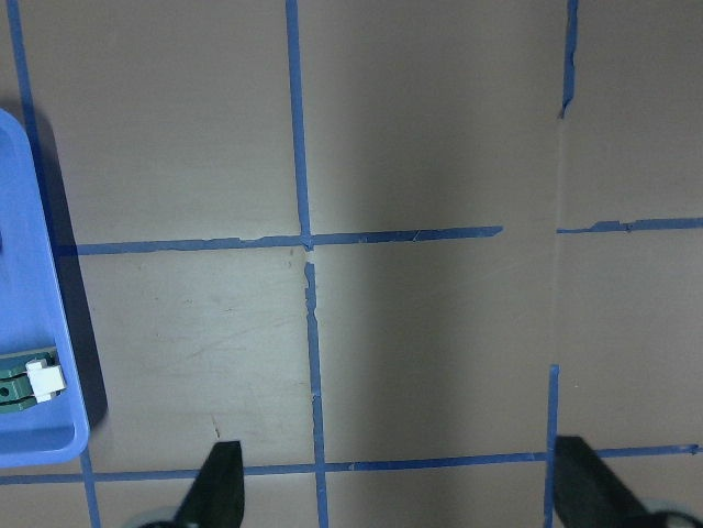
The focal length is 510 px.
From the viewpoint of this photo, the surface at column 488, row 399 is 519mm away.
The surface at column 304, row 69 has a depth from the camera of 450mm.
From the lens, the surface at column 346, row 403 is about 516mm away.
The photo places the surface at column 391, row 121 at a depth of 460mm.
